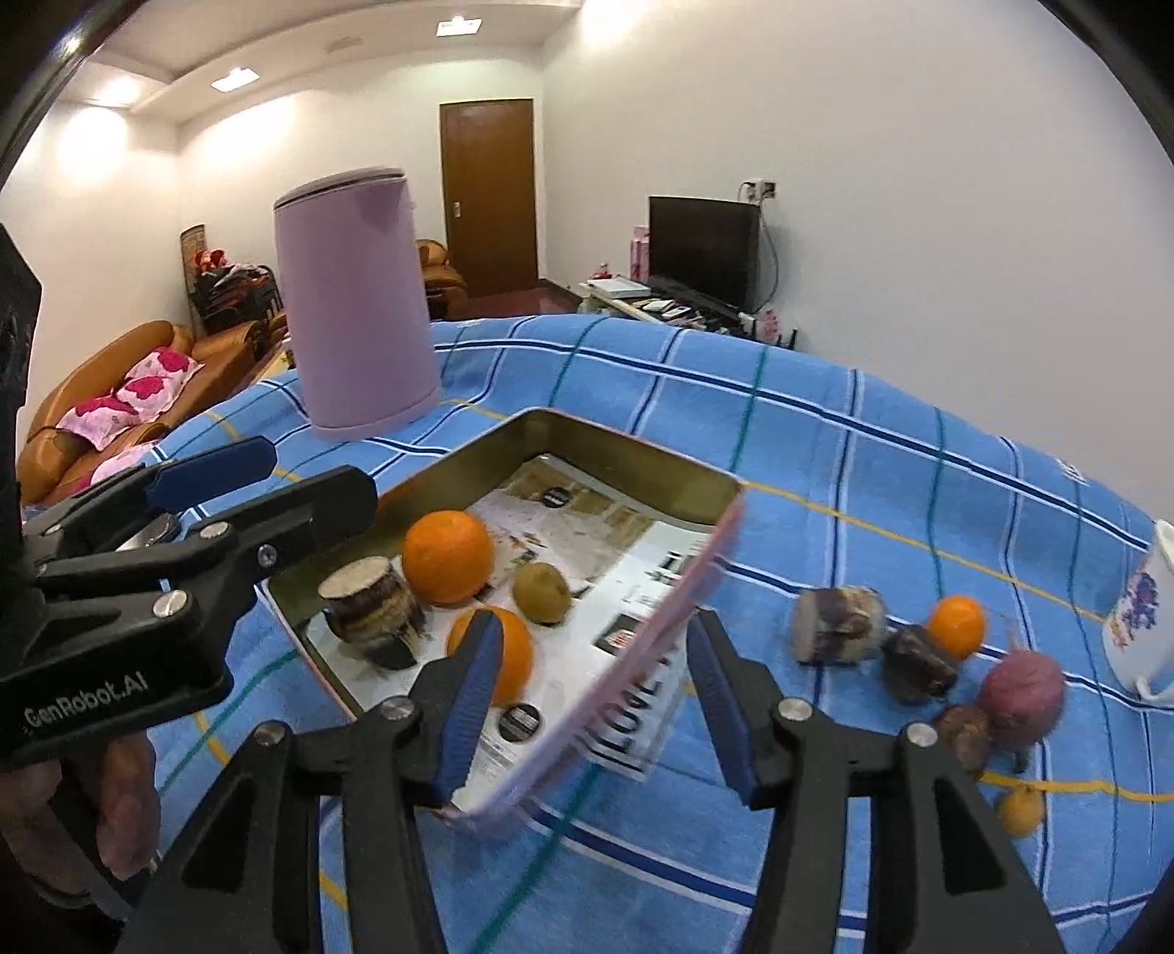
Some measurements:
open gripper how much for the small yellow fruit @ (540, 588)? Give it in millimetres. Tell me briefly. Something like 26 mm.
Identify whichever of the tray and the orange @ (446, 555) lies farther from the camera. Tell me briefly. The orange, I'd say.
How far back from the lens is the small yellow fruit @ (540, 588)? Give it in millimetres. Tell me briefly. Around 197 mm.
